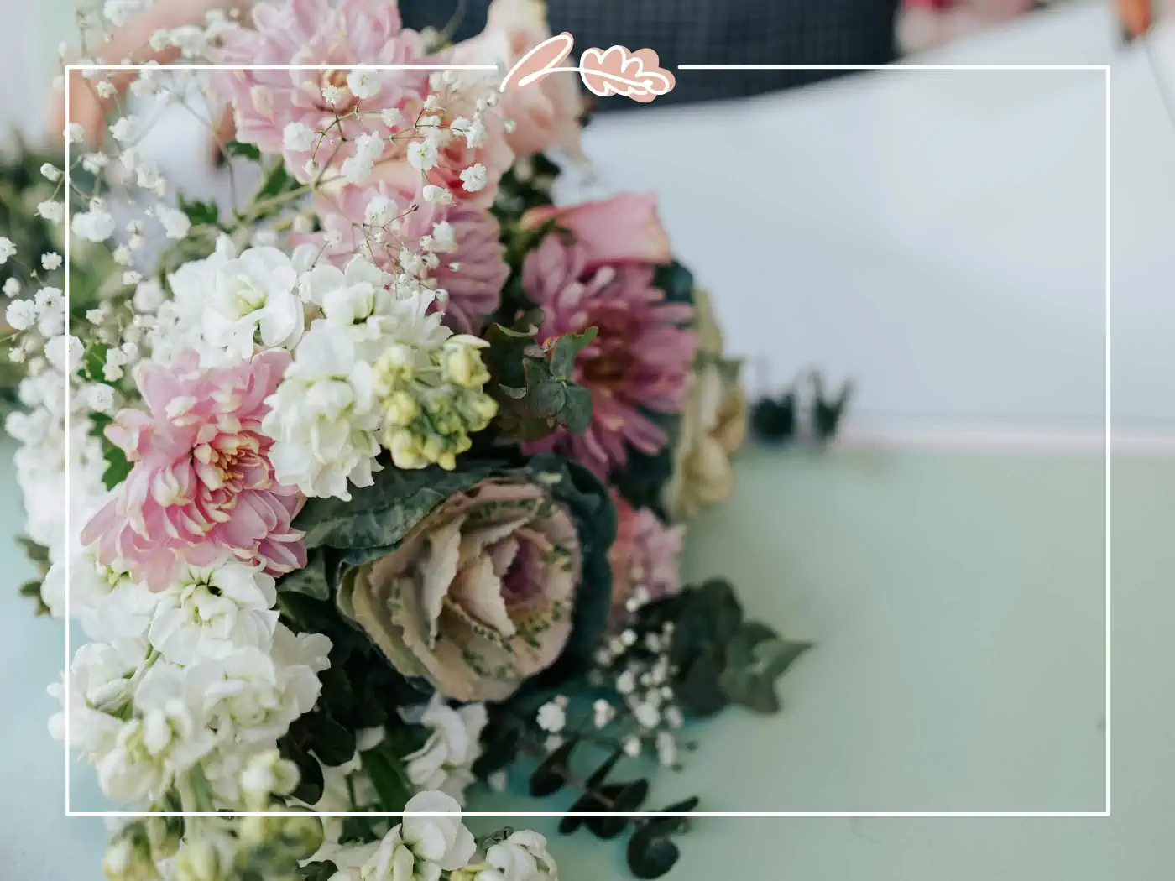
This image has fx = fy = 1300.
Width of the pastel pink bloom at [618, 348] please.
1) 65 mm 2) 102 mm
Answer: 2)
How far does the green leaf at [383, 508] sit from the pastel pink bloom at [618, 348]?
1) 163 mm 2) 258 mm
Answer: 1)
